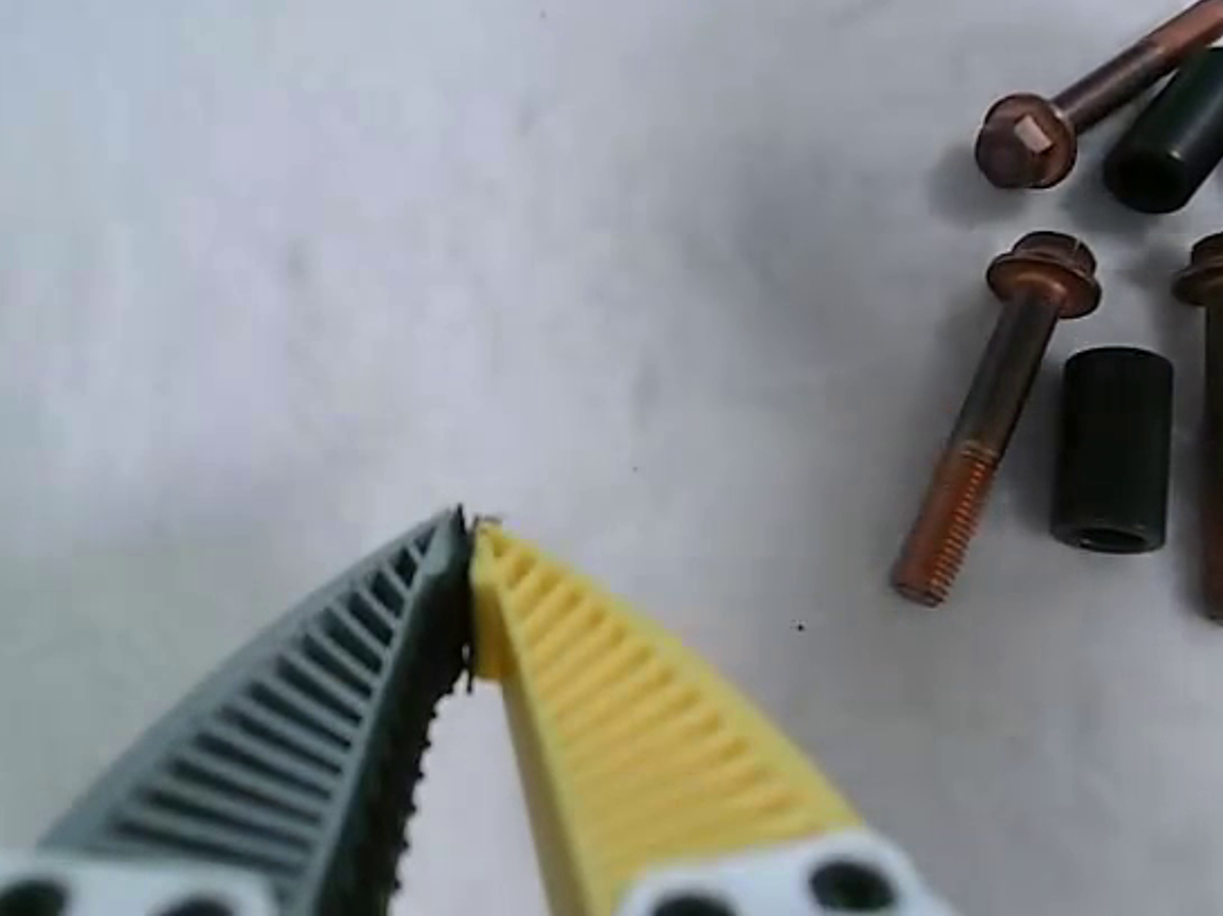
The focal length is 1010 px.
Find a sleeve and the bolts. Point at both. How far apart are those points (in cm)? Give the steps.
Sleeve: pixel (1114, 445), depth ≈ 17.9 cm
Bolts: pixel (997, 414), depth ≈ 18.5 cm
Gap in the image plane ≈ 1.8 cm
Depth gap = 18.5 − 17.9 = 0.6 cm
Total distance = √(gap in the image plane² + depth gap²) = √(1.8² + 0.6²) = 1.9 cm
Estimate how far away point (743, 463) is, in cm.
19.1
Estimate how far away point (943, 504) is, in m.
0.182
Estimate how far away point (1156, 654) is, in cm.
17.8
